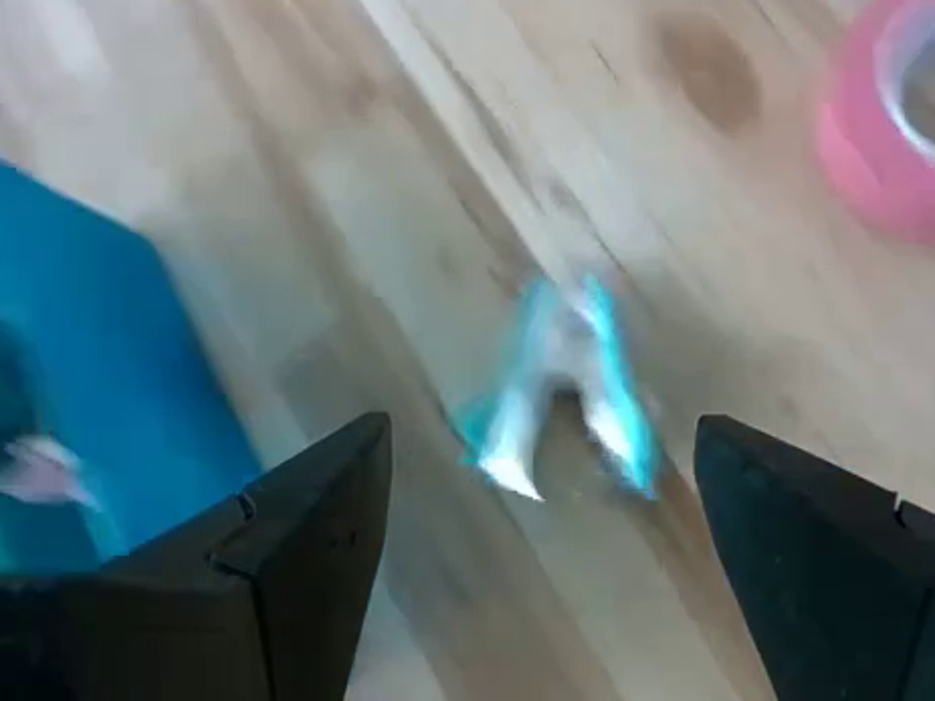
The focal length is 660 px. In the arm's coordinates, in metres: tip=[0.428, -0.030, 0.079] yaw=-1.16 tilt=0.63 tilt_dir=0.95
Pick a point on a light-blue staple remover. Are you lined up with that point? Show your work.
Light-blue staple remover: at (612, 392)
Spot straight below the gripper: (602, 458)
Gap right in the image: about 0.003 m
Gap up in the image: about 0.015 m
Image right, in the arm's axes = (cos(yaw), sin(yaw)) = (cos(-1.16), sin(-1.16)) = (0.399, -0.917)
Image up, in the arm's axes = (-sin(yaw), cos(yaw)) = (0.917, 0.399)
Move = gap right * image right + gap up * image up = 0.003 * (0.399, -0.917) + 0.015 * (0.917, 0.399) = (0.015, 0.003) m
Target = tip + move = (0.428, -0.030) + (0.015, 0.003) = (0.443, -0.027) m
Distance to move = sqrt(0.015^2 + 0.003^2) = 0.015 m
Lined up (within 0.02 m)? 0.015 < 0.02, so yes
